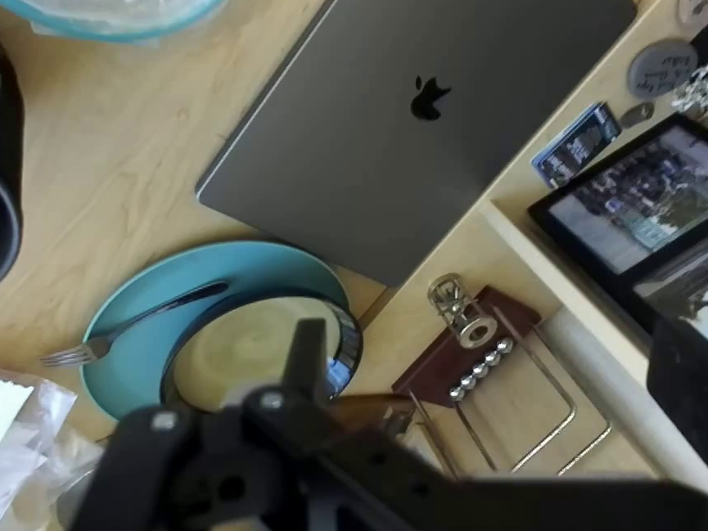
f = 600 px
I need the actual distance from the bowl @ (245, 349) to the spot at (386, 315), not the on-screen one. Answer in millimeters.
160
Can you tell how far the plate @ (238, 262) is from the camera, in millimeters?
553
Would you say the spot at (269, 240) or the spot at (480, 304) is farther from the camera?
spot at (480, 304)
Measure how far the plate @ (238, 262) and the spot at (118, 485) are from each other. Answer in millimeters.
468
